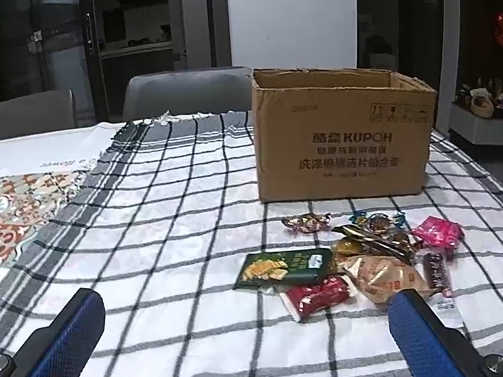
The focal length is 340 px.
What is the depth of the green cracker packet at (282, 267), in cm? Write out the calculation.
Real size ≈ 8.5 cm
Opposite edges: (240, 270), (329, 265)
Size in the image = √((329 - 240)² + (270 - 265)²) = 89 px
Depth = focal length × real size / size in the image = 340 × 8.5 / 89 = 32.5 cm
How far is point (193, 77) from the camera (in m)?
0.899
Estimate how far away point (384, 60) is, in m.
3.364
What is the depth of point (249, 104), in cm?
88.8
